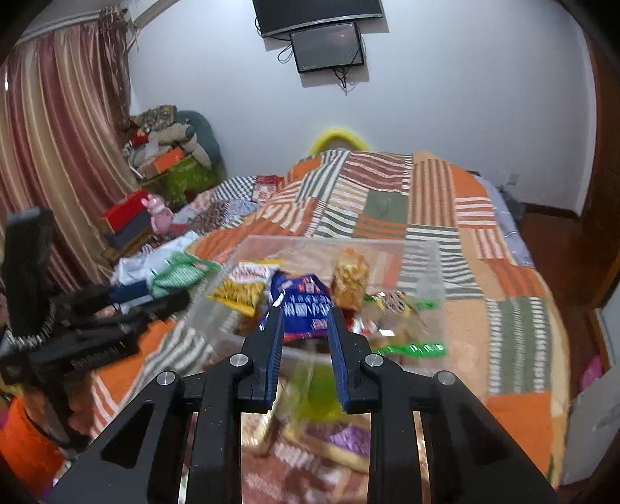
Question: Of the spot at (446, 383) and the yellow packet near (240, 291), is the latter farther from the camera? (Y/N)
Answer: Y

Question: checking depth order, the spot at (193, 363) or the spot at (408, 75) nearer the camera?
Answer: the spot at (193, 363)

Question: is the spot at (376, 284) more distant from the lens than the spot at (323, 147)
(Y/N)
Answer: N

